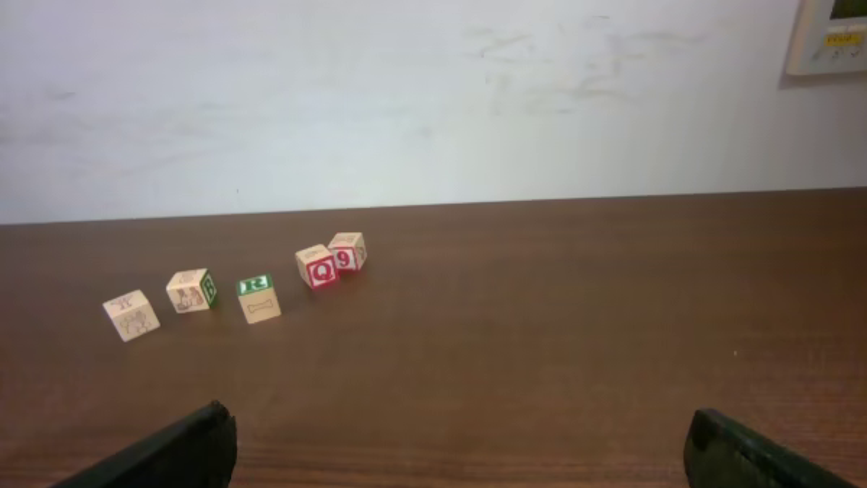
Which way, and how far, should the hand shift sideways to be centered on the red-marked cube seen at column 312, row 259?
Left: 14.5 centimeters.
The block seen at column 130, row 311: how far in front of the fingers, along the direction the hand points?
27.6 centimeters.
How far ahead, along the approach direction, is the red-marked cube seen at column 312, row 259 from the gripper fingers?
34.3 centimeters.
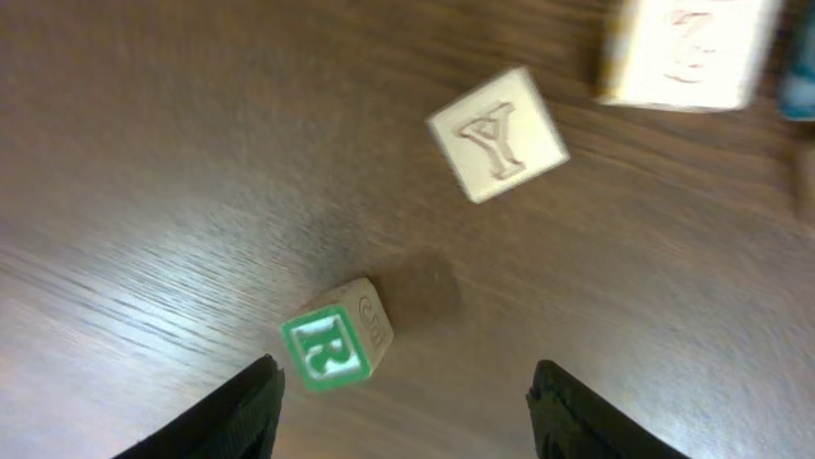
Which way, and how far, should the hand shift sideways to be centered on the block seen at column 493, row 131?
Right: 2.6 centimeters.
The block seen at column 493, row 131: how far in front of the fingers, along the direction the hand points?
5.2 centimeters.
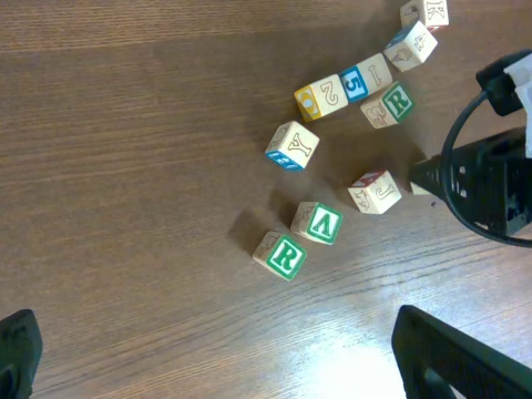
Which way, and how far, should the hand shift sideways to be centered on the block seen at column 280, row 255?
Right: 5.3 centimeters.
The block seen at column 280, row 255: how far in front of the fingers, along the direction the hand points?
18.3 centimeters.
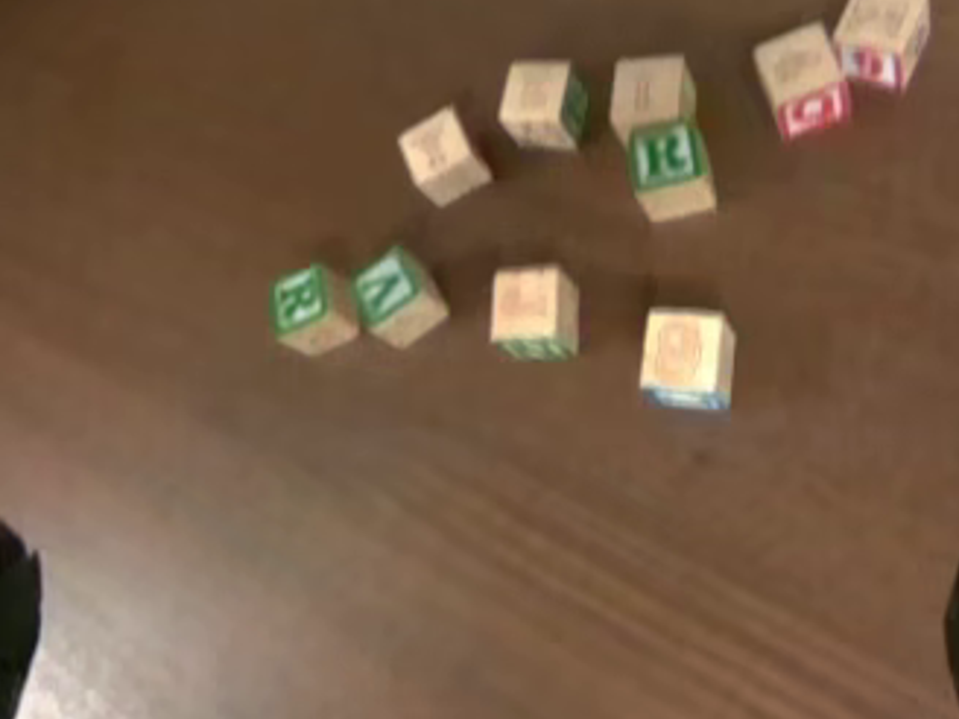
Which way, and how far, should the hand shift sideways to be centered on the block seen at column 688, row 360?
Right: 7.5 centimeters.
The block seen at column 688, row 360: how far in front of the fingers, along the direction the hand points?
23.8 centimeters.
